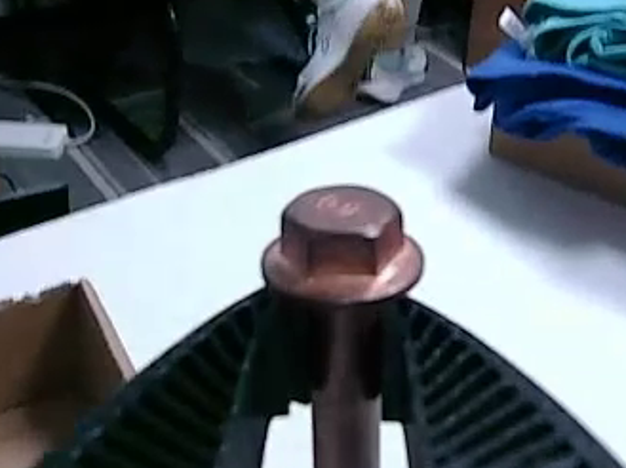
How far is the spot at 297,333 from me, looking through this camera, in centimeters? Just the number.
12.3
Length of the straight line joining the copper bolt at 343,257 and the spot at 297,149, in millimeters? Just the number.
338
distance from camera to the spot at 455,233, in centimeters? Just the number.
40.8
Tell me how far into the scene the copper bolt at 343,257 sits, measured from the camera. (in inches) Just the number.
4.6
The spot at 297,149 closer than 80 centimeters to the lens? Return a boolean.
true
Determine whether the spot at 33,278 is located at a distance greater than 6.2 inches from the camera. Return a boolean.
true
